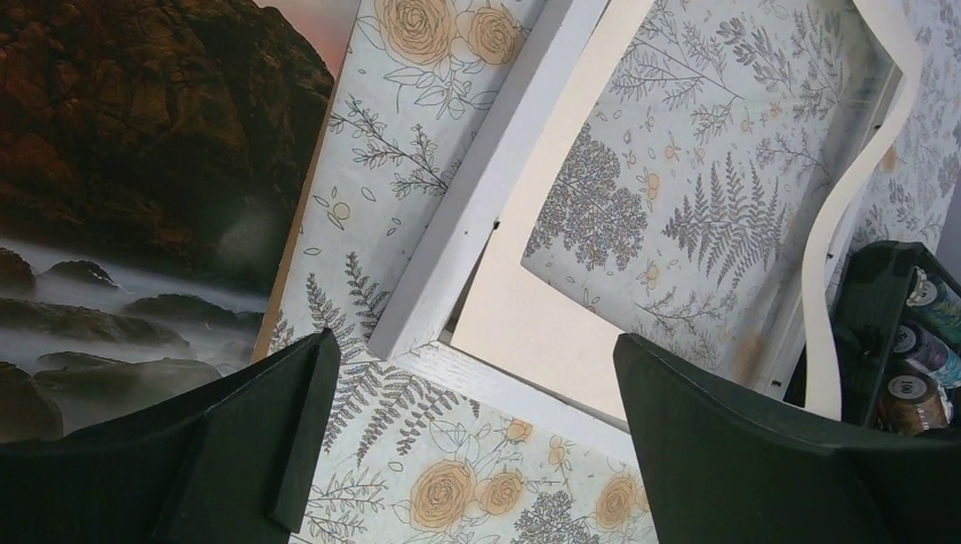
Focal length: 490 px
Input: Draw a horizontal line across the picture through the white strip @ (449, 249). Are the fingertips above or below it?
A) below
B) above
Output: A) below
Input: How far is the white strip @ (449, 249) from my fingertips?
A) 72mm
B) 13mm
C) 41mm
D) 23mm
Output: A) 72mm
